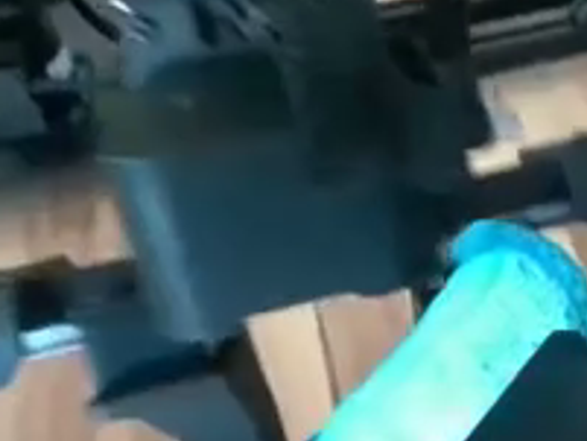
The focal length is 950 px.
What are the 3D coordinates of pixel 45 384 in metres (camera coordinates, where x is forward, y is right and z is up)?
(0.479, -0.111, -0.076)

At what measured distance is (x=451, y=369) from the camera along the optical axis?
0.188m

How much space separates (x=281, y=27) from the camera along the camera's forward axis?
0.583ft

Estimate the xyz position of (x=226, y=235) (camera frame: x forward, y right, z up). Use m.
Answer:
(0.179, -0.011, -0.003)

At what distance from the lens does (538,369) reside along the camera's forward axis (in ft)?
0.298

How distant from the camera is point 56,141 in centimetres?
57.2

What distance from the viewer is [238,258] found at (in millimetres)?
180

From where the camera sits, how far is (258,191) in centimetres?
17.9

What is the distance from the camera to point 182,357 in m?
0.205

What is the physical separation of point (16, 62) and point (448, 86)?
0.397m

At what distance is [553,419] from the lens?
3.07 inches

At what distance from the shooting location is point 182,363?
0.205 meters

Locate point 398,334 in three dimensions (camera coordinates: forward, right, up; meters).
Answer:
(0.452, 0.051, -0.054)
